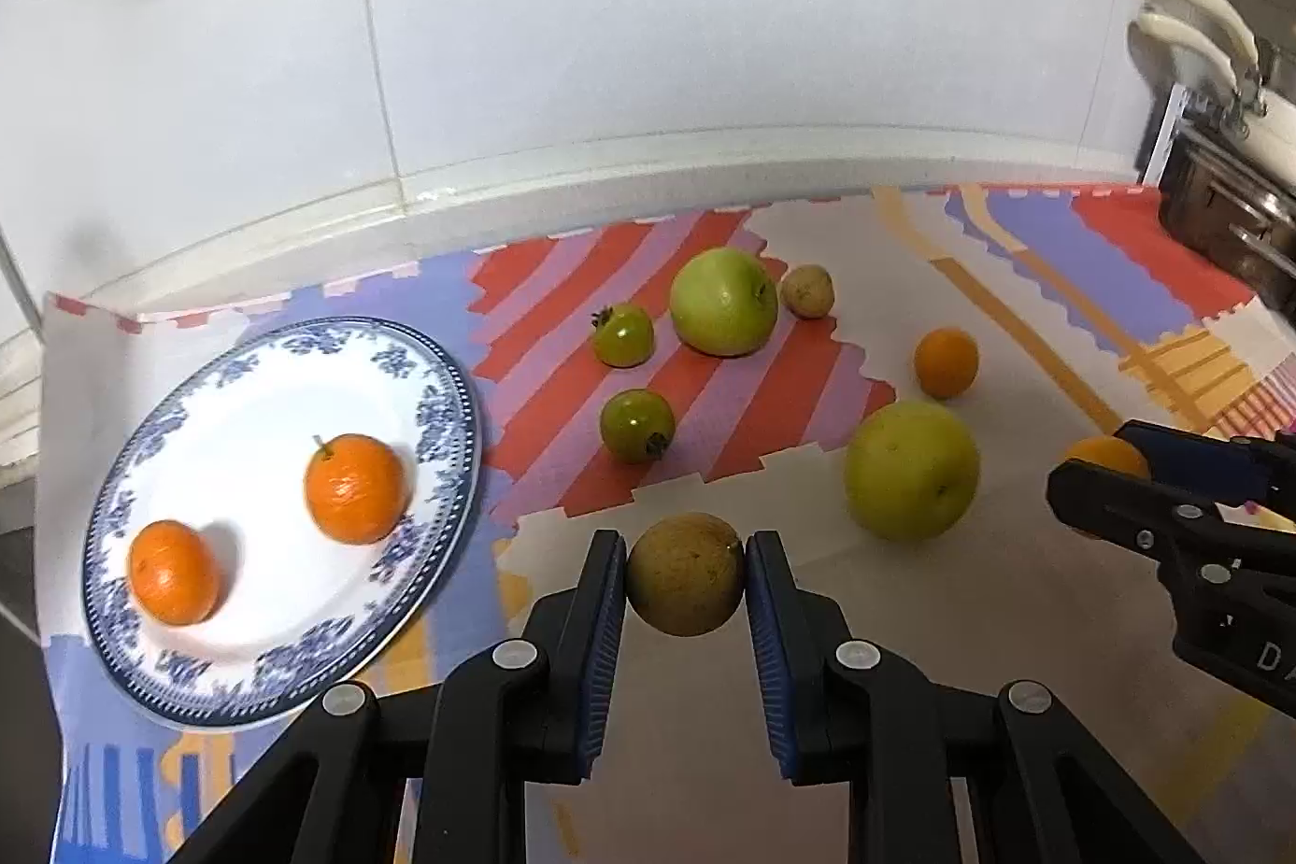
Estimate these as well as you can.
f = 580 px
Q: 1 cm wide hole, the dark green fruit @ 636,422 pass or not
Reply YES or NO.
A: NO.
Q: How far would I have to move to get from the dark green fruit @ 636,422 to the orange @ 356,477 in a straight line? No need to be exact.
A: Approx. 10 cm.
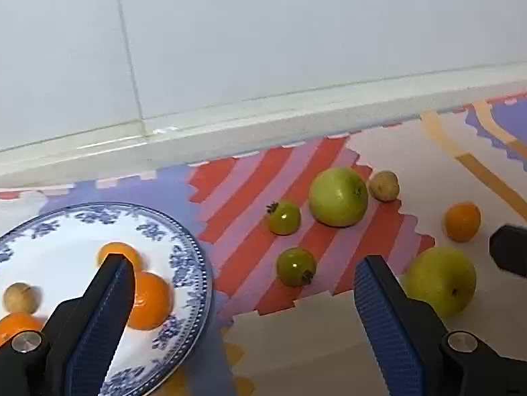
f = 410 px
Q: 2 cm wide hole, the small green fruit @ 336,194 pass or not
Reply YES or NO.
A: NO.
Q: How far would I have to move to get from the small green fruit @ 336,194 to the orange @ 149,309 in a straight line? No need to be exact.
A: Approx. 16 cm.
